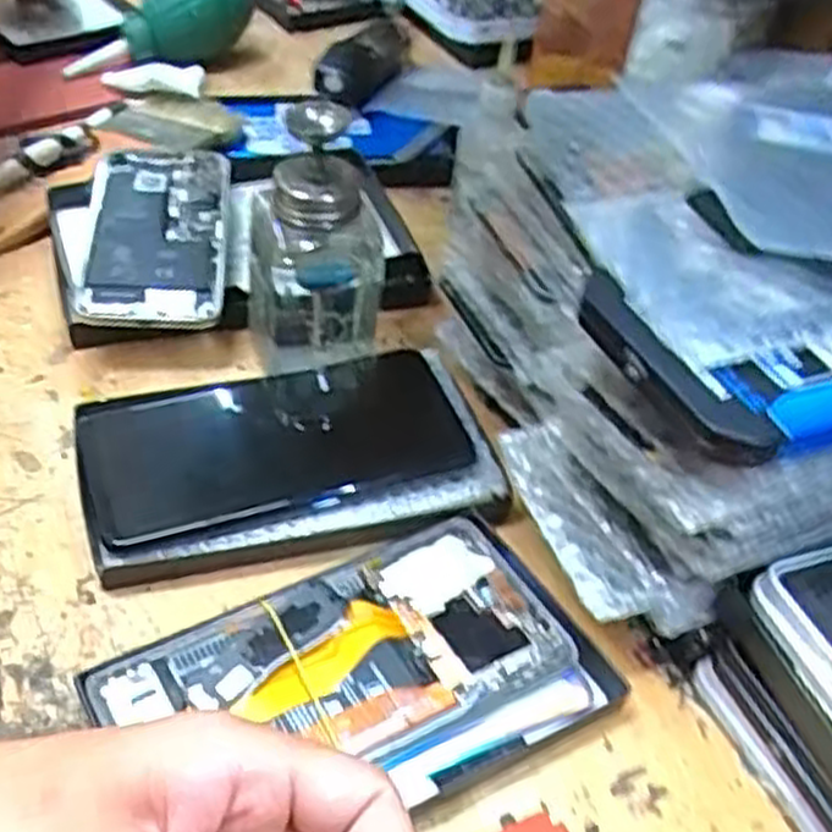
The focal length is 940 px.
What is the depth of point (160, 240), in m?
0.49
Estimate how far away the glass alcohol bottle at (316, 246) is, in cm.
43.2
